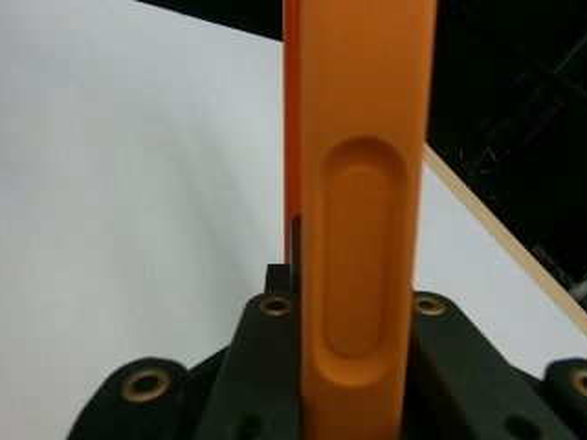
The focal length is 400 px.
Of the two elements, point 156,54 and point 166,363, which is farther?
point 156,54

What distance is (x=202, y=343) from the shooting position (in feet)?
0.678

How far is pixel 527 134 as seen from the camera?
1.855 m

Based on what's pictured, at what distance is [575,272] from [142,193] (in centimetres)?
195.3

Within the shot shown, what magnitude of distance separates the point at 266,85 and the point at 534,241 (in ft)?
4.950

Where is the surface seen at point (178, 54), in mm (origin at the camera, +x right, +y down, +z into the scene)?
(-122, -176, 422)

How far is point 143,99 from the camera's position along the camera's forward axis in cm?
33.7

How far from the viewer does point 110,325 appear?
7.61 inches

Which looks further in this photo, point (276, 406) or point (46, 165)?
point (46, 165)

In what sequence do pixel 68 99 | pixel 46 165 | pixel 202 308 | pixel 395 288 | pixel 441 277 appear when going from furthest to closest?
1. pixel 441 277
2. pixel 68 99
3. pixel 46 165
4. pixel 202 308
5. pixel 395 288

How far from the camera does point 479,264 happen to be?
1.242 ft

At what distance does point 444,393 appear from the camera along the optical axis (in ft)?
0.179

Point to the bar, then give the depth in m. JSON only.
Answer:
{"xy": [358, 184], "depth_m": 0.048}

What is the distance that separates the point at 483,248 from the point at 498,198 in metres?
1.699

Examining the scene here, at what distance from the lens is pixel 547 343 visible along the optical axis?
1.097ft

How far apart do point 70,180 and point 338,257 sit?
242mm

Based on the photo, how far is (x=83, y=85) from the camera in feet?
1.036

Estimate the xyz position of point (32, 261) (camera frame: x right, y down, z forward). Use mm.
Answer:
(-131, 21, 199)
